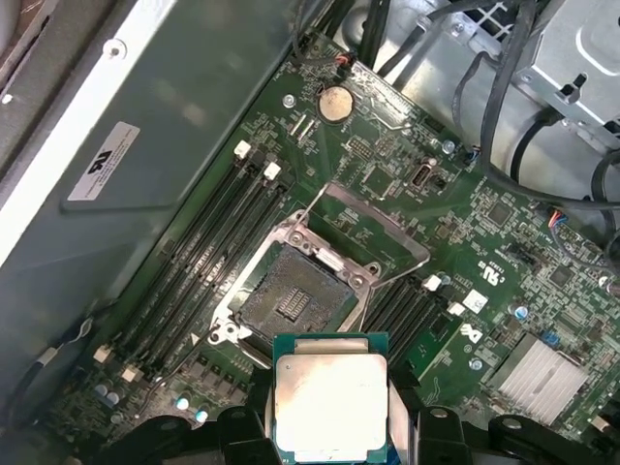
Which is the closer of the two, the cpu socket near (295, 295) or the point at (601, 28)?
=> The point at (601, 28).
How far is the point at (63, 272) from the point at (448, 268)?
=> 21 centimetres.
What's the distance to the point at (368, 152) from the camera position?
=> 24 centimetres.
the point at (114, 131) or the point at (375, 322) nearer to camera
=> The point at (114, 131).
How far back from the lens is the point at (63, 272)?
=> 15 centimetres.
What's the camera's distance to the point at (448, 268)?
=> 24 centimetres.
